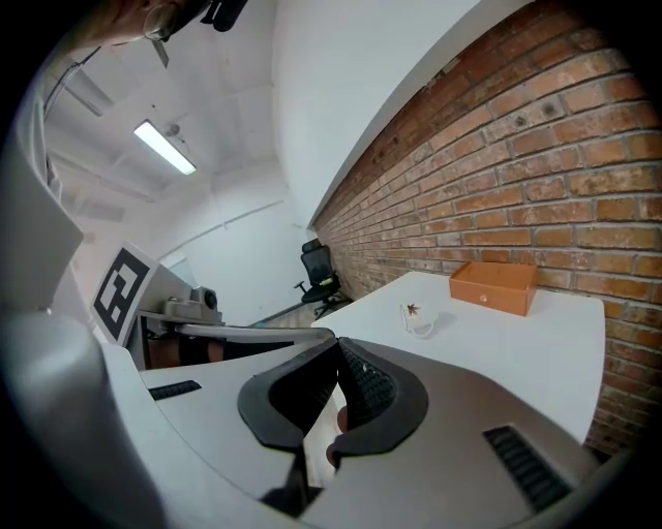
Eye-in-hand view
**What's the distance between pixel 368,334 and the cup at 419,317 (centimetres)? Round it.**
17 centimetres.

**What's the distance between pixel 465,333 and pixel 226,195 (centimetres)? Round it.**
359 centimetres.

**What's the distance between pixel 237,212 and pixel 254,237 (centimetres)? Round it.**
60 centimetres.

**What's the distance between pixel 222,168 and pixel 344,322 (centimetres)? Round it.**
357 centimetres.

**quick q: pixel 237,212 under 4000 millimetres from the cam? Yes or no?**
Yes.

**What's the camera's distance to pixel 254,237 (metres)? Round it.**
2.69 metres.

